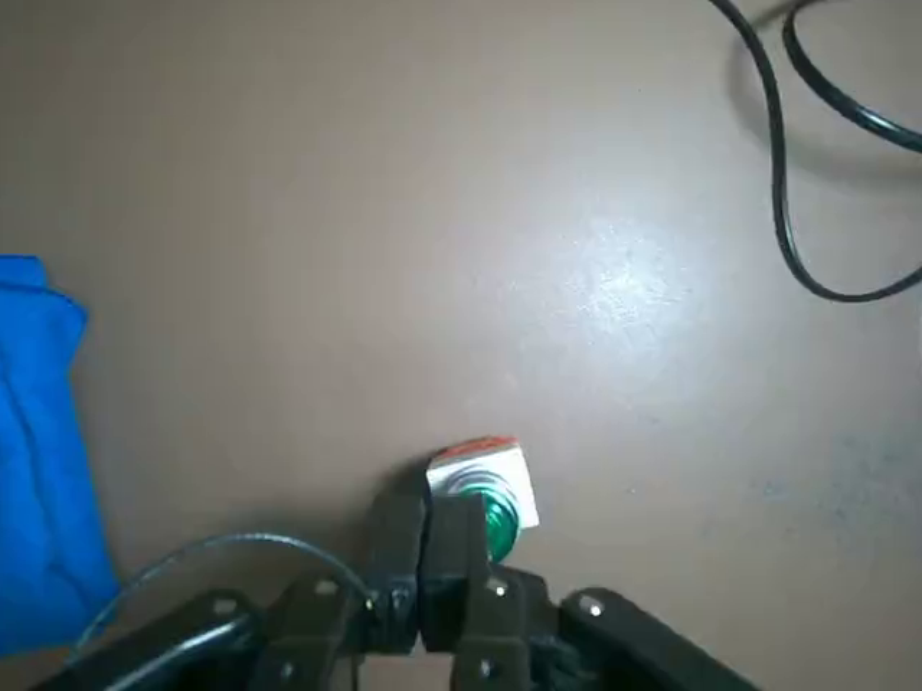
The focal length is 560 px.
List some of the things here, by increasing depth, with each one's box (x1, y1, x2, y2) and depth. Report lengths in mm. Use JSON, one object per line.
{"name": "black cable", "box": [709, 0, 922, 304], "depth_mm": 182}
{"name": "blue cloth", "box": [0, 255, 117, 655], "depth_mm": 240}

